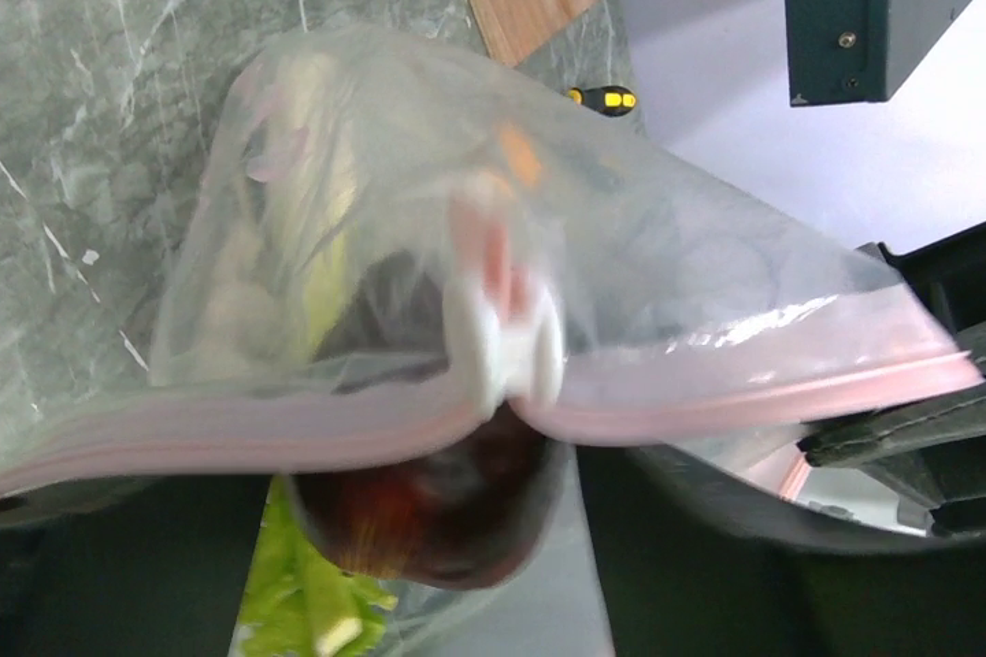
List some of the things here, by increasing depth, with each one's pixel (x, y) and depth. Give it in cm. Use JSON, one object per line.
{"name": "dark red apple", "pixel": [469, 513], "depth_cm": 11.0}
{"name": "yellow black screwdriver", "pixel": [607, 100], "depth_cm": 58.3}

